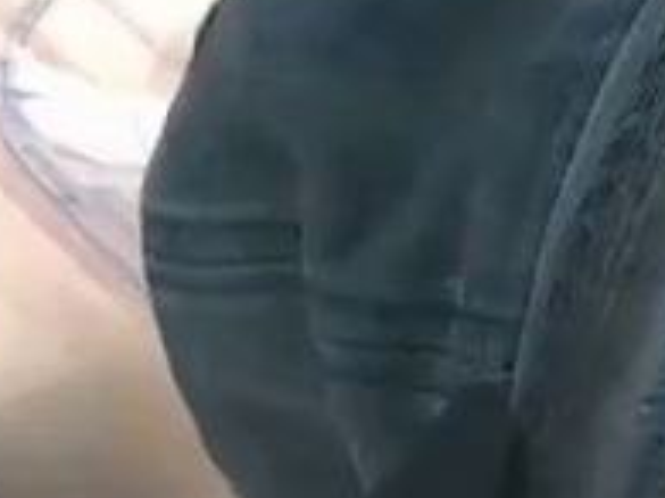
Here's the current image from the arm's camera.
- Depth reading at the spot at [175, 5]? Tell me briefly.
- Around 24.8 centimetres.
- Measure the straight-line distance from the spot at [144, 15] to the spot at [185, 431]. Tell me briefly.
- Somewhere around 9.3 centimetres.
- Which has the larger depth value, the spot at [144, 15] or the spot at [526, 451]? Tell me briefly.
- Probably the spot at [144, 15].
